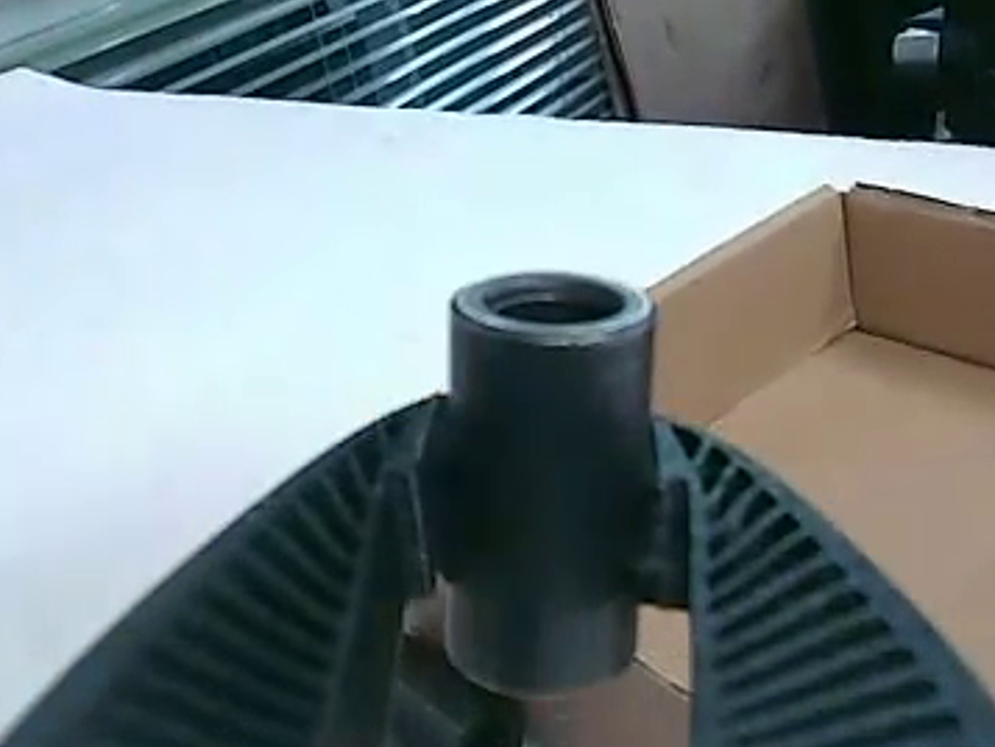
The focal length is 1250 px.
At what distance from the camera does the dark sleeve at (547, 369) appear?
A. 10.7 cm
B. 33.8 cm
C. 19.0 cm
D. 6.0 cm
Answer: A. 10.7 cm
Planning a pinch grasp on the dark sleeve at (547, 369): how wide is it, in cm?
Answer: 2.1 cm
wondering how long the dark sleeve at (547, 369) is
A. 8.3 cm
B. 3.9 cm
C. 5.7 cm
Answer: B. 3.9 cm
